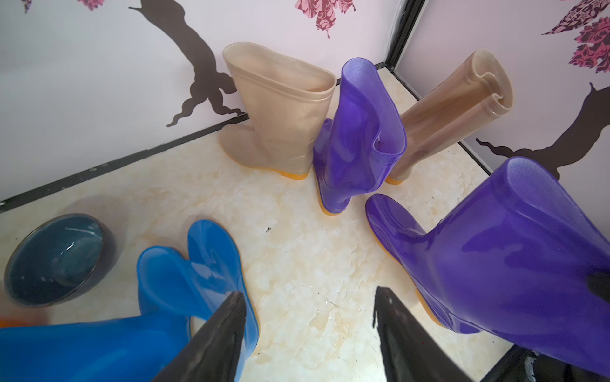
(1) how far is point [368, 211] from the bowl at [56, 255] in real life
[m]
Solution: Close to 0.582 metres.
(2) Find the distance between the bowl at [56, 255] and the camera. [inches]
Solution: Approximately 15.3 inches.
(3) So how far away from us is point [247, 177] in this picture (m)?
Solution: That's 0.517 metres.
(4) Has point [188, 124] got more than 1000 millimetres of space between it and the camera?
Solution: no
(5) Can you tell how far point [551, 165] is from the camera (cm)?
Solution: I'd say 51.8 centimetres.
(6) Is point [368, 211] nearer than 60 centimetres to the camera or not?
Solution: yes
